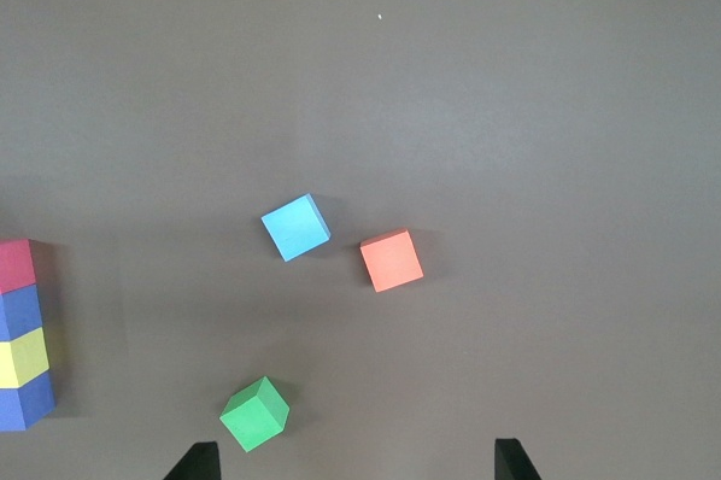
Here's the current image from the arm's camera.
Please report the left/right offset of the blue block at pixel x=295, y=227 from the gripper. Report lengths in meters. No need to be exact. left: 0.10 m
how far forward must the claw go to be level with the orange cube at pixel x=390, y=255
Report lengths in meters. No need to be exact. 0.41 m
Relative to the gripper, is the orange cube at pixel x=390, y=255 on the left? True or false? false
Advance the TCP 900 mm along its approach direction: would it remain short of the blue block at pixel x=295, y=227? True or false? false
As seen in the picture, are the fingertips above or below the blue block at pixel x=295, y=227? below
